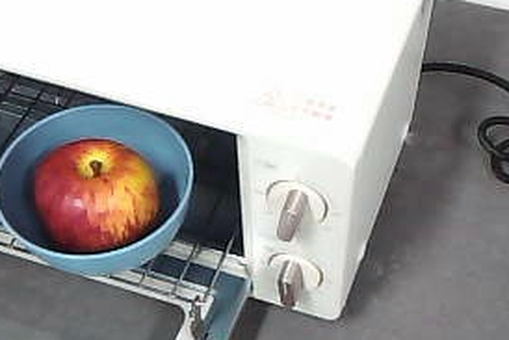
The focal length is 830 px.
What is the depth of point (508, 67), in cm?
79.3
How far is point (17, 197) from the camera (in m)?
0.511
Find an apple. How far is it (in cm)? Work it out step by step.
Pixel: (95, 192)
Endpoints: (34, 196), (160, 196)
Apparent size = 160 - 34 = 126 px
Real size ≈ 7.4 cm
Distance from the camera = focal length · real size / apparent size = 830 · 7.4 / 126 = 48.7 cm
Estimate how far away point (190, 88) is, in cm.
46.4
